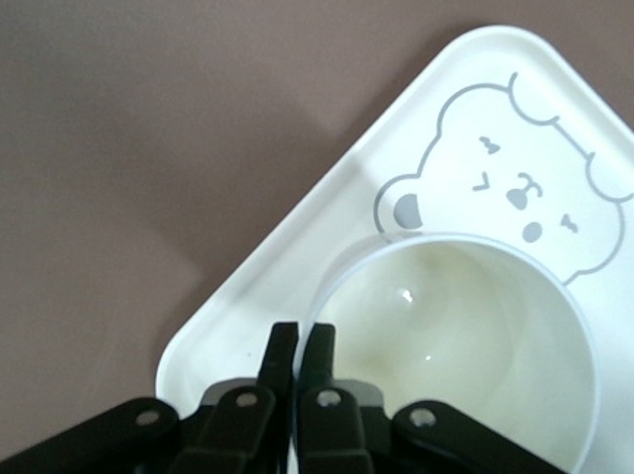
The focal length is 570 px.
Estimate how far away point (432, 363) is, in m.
0.21
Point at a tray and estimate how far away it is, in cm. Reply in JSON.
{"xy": [500, 148], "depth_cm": 24.2}
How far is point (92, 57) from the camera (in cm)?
22.7
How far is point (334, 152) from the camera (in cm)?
23.9
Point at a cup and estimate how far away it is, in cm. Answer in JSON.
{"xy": [457, 321], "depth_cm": 20.4}
